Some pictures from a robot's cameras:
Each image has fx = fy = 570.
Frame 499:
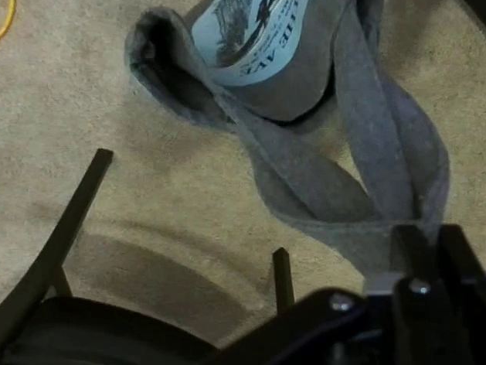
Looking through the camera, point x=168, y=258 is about 117.7 cm away.
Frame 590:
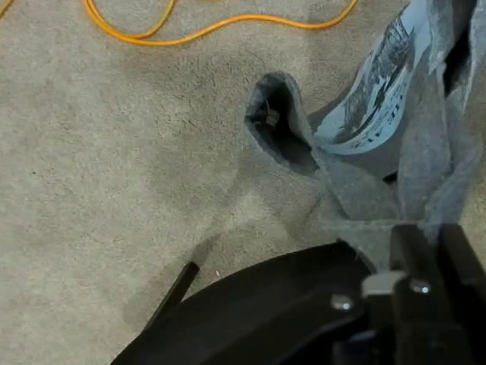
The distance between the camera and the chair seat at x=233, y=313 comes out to 75.9 cm.
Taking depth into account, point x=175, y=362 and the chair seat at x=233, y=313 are 10.4 cm apart.
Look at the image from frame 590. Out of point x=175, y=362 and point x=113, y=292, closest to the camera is point x=175, y=362.
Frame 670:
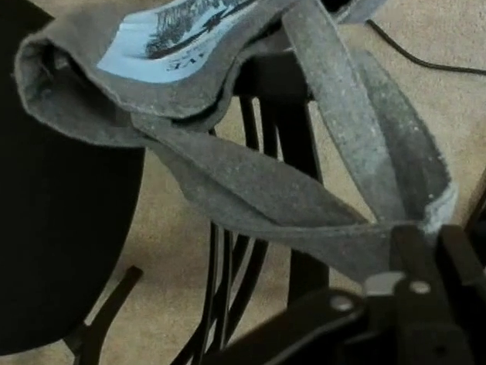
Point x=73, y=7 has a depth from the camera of 111.4 cm.
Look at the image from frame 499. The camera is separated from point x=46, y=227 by 113.3 cm.
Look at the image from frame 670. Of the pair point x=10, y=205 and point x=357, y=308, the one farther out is point x=10, y=205.
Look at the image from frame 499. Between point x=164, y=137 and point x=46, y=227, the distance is 28.2 cm.
